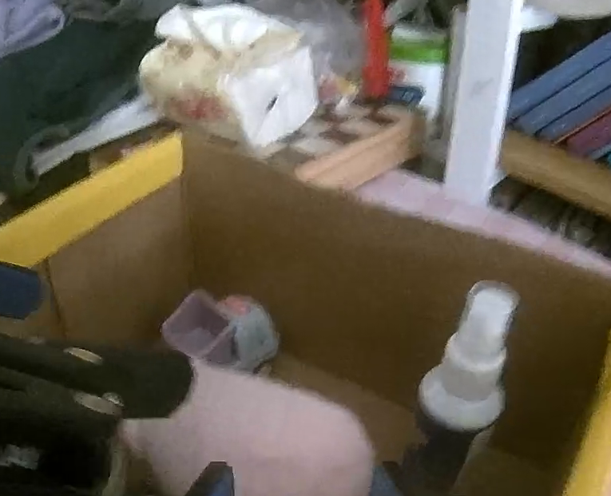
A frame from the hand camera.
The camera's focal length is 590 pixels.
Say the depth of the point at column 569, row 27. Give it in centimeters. Roughly 50.3cm from the viewpoint.
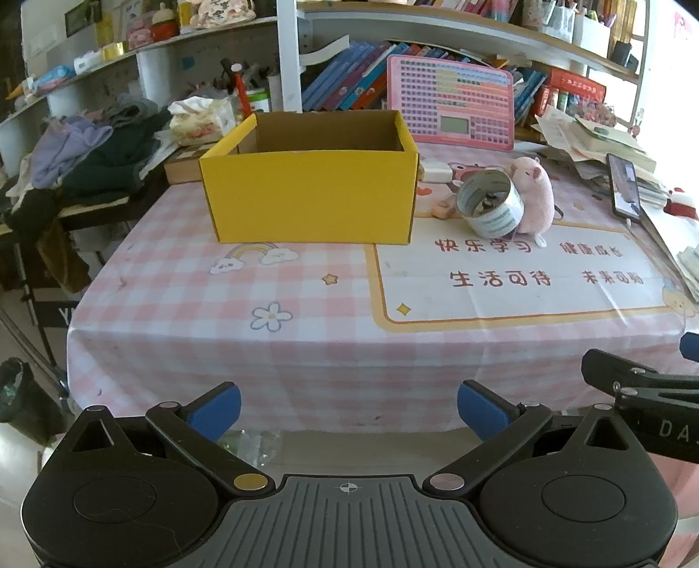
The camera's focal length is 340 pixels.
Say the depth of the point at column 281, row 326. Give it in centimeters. Roughly 30.8cm from the viewpoint.
